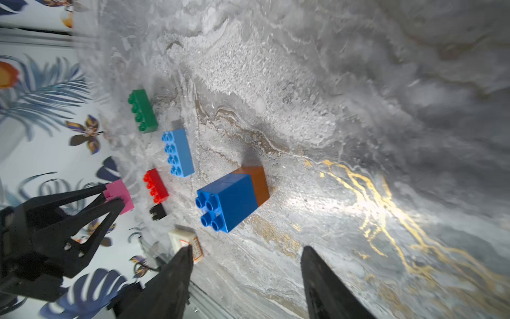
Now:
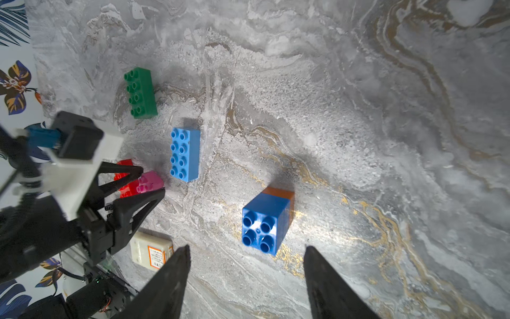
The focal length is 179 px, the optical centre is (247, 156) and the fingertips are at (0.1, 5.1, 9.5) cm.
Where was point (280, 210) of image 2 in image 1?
[227, 187]
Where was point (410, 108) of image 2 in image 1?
[344, 24]
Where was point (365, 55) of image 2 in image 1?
out of view
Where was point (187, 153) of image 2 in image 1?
[176, 152]
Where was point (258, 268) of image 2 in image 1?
[257, 251]
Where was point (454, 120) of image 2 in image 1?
[402, 13]
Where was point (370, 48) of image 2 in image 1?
out of view
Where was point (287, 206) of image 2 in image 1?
[244, 183]
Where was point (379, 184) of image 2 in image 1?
[337, 135]
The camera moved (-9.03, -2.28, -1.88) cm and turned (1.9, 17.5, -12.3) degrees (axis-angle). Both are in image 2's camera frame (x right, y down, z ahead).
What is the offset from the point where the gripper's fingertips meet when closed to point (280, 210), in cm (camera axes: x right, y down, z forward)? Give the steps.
In image 1: (227, 187)
Lens distortion: small
Without the rotation = (227, 187) rotated by (-1.9, -17.5, 12.3) degrees = (160, 185)
Disparity in x = 160 - 280 = -120 px
Pixels from centre = 160 - 247 = -87 px
Depth = (focal length * move right - pixels from centre * move ahead) / disparity = (179 * (-9.03) - (-87) * (-1.88)) / (-120) = (-1616.37 - 163.56) / (-120) = -1779.93 / (-120) = 14.8 cm
Right of the camera ≈ 2.8 cm
Down from the camera ≈ 4.2 cm
Offset = (right, down, depth) - fingertips = (2.8, 4.2, 14.8) - (0.1, 5.1, 9.5) = (2.7, -0.9, 5.3) cm
Between the fingers? no
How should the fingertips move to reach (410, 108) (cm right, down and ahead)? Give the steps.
In image 1: (344, 24)
Lens distortion: small
Without the rotation = (344, 24) rotated by (-1.9, -17.5, 12.3) degrees = (302, 63)
Disparity in x = 302 - 410 = -108 px
Pixels from centre = 302 - 247 = 55 px
Depth = (focal length * move right - pixels from centre * move ahead) / disparity = (179 * (-9.03) - 55 * (-1.88)) / (-108) = (-1616.37 - (-103.4)) / (-108) = -1512.97 / (-108) = 14.0 cm
Right of the camera ≈ 12.8 cm
Down from the camera ≈ -3.5 cm
Offset = (right, down, depth) - fingertips = (12.8, -3.5, 14.0) - (0.1, 5.1, 9.5) = (12.7, -8.6, 4.5) cm
Between the fingers? no
